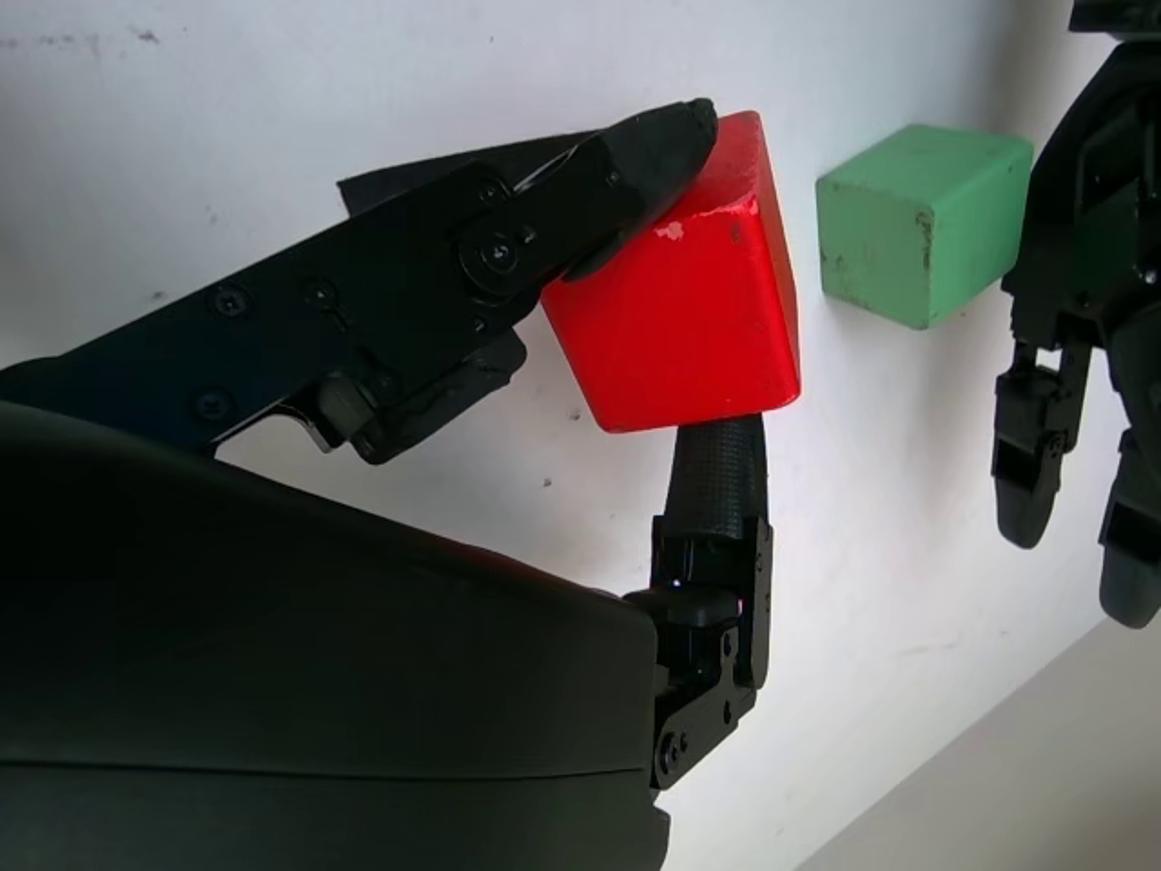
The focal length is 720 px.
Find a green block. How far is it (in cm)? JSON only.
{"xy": [920, 218], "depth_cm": 21.6}
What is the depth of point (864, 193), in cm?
23.0
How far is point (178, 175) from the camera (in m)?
0.145
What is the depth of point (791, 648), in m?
0.404
